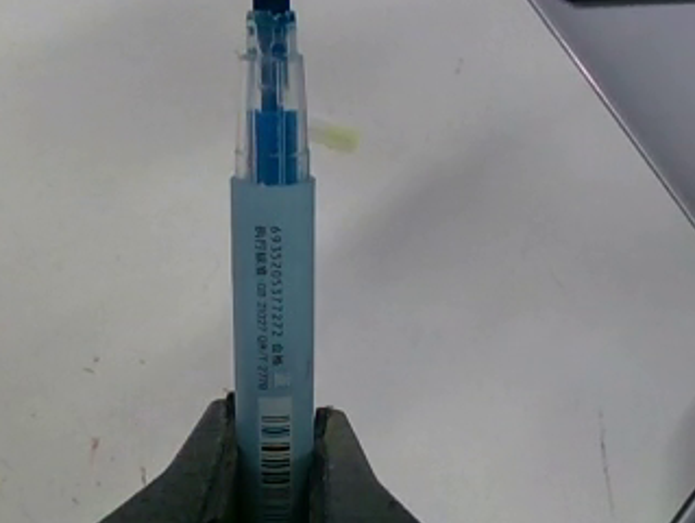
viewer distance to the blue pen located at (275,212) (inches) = 4.3
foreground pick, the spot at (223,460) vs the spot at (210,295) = spot at (223,460)
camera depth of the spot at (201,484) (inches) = 4.0
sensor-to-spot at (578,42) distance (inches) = 30.0
